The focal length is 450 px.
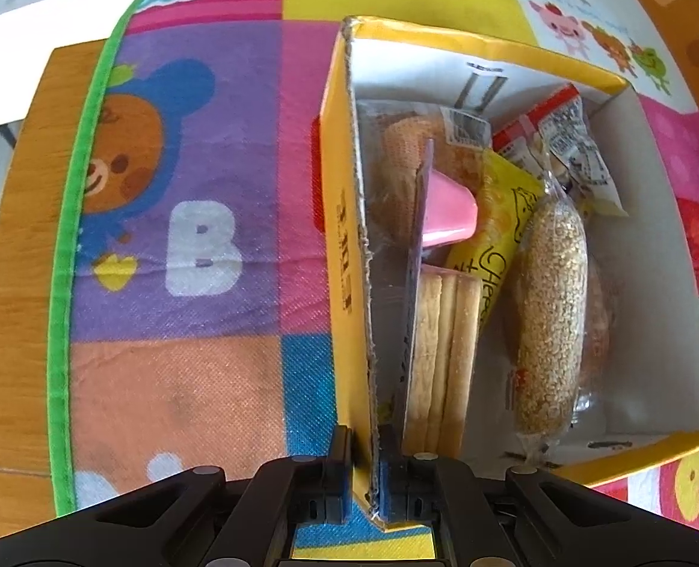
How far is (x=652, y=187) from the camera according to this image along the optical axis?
0.18 m

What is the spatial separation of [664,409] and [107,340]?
0.26m

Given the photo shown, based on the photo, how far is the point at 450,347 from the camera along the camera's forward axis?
0.464 ft

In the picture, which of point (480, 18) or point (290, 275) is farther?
point (480, 18)

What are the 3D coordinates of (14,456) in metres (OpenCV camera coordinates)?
(-0.165, 0.079, 0.161)

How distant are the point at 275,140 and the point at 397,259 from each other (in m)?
0.11

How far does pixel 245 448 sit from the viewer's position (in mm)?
184

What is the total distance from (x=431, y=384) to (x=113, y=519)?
0.10 meters

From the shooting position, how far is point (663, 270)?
0.17 metres

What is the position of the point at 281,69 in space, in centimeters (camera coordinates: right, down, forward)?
(-3.9, -12.5, 23.8)

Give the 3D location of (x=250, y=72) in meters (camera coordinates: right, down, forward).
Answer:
(-0.057, -0.123, 0.235)

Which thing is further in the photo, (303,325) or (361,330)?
(303,325)

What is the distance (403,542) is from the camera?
0.600 ft

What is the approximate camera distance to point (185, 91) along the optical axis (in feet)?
0.74

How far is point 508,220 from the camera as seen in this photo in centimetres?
17.0

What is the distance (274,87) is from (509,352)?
0.19m

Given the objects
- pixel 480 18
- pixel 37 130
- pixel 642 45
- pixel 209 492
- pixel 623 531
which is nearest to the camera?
pixel 623 531

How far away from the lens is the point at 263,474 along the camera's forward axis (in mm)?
89

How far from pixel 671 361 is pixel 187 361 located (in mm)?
221

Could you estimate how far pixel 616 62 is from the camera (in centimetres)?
31.3

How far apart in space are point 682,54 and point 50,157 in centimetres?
53.0

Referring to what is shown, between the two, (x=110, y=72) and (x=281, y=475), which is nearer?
(x=281, y=475)

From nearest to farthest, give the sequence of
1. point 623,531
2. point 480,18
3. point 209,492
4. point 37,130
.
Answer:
point 623,531 < point 209,492 < point 37,130 < point 480,18
